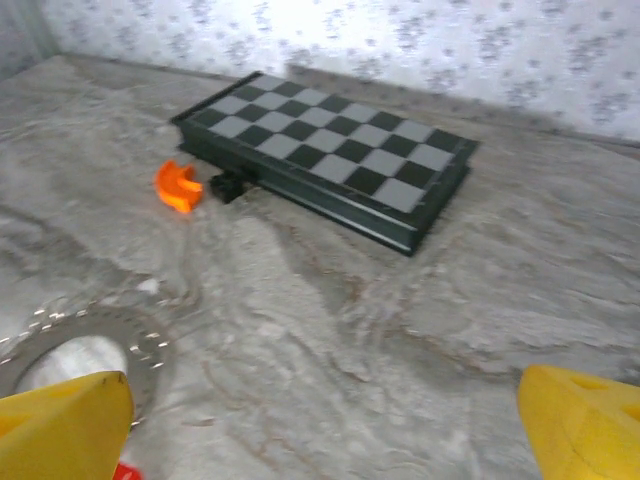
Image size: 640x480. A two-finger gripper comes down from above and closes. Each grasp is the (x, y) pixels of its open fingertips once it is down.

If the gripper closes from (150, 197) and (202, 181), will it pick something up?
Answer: Yes

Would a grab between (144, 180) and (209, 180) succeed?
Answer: Yes

